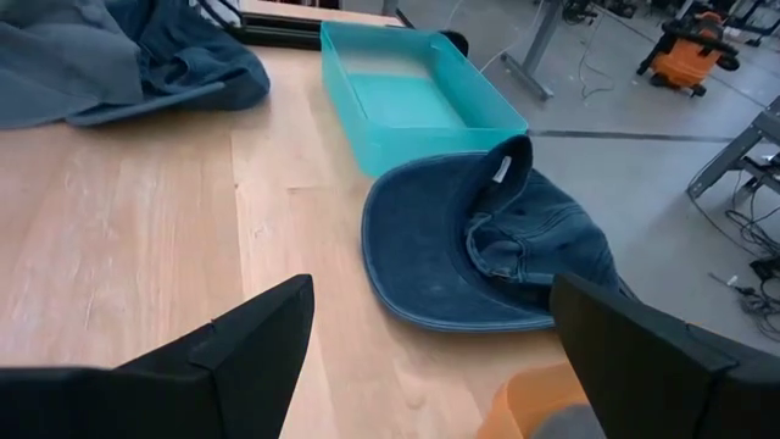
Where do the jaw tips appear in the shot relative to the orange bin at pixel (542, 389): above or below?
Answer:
In the shot, the jaw tips are above the orange bin at pixel (542, 389).
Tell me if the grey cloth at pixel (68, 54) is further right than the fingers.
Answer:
no
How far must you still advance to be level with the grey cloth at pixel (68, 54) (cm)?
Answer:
Close to 28.8 centimetres.
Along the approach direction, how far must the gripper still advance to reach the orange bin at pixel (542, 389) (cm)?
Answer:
Around 8.2 centimetres forward.
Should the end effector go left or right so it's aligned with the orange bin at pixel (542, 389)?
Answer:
Confirmed: right.
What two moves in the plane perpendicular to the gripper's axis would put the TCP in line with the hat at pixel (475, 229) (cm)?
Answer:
You'd move 6.6 centimetres right and 7.8 centimetres down.
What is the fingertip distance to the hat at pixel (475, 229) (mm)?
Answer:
roughly 261 millimetres
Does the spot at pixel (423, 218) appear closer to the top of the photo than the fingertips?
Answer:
Yes.
